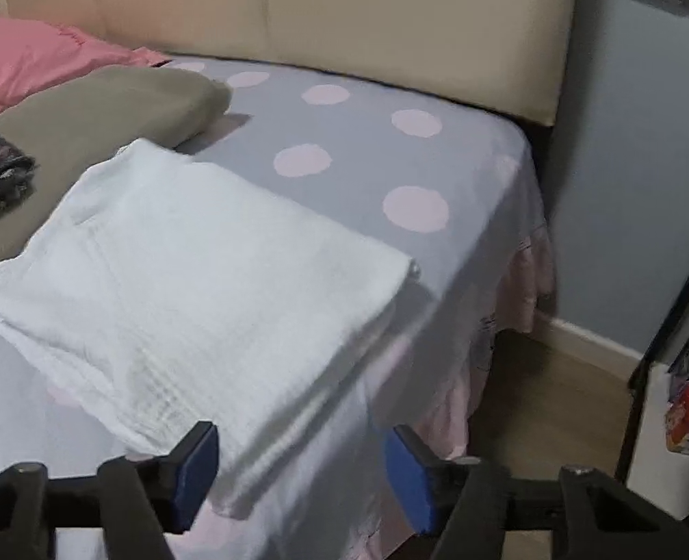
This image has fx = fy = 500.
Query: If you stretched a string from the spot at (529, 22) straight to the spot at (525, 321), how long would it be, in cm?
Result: ~45.6 centimeters
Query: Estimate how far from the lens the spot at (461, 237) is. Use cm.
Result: ~49.9 centimeters
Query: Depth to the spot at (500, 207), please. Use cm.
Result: ~57.0 centimeters
